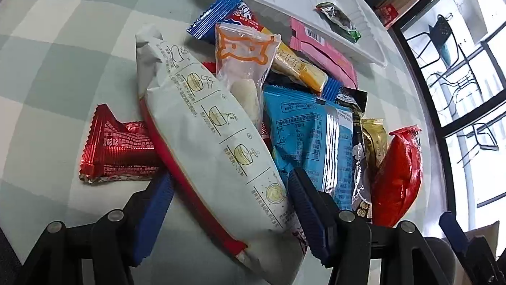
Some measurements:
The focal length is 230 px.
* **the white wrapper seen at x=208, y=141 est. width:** 0.049 m
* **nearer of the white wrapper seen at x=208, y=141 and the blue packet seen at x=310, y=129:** the white wrapper
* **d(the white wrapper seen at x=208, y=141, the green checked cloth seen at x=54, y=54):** 0.145 m
